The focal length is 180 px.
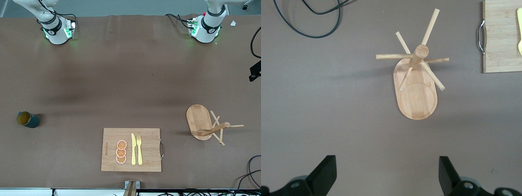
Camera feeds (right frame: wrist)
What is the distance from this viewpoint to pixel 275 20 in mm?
608

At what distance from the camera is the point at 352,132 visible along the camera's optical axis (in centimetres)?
62.8

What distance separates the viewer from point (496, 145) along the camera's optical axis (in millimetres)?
614

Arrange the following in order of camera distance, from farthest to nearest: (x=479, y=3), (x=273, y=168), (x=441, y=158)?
(x=273, y=168) > (x=479, y=3) > (x=441, y=158)

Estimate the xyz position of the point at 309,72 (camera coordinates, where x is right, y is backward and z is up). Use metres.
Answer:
(-0.285, -0.617, 0.089)

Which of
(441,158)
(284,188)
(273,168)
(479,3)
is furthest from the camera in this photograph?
(273,168)

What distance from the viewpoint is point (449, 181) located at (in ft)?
0.376

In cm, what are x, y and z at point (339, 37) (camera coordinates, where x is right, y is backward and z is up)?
(-17.7, -60.4, 20.6)

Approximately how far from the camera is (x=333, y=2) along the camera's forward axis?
59.6 cm

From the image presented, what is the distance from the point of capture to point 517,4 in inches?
21.99

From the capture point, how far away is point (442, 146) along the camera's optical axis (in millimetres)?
621

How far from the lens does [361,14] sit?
1.956 ft

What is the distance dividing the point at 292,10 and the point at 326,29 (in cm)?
12.9

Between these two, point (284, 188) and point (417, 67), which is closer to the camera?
point (284, 188)

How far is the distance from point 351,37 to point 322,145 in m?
0.395

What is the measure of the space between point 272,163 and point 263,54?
39.1 centimetres

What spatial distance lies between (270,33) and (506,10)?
31.41 inches

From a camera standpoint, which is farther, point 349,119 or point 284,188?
point 349,119

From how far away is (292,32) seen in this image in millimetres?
608

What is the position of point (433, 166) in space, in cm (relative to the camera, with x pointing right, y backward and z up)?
(15.4, -62.8, -25.2)

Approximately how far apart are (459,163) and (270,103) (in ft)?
2.332

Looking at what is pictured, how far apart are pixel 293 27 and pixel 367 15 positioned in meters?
0.257

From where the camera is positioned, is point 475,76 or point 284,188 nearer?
point 284,188
